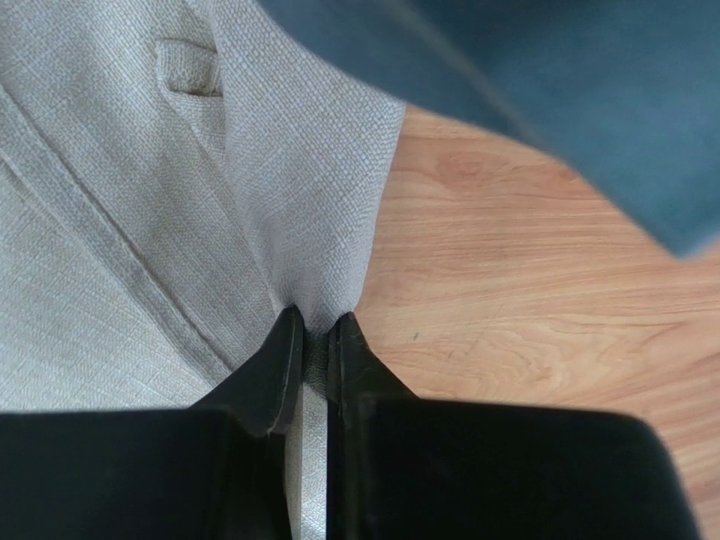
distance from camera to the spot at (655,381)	26.3cm
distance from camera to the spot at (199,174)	13.9cm
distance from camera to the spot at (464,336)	20.1cm
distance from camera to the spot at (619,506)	3.2cm
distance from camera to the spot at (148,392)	15.4cm
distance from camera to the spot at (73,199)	12.7cm
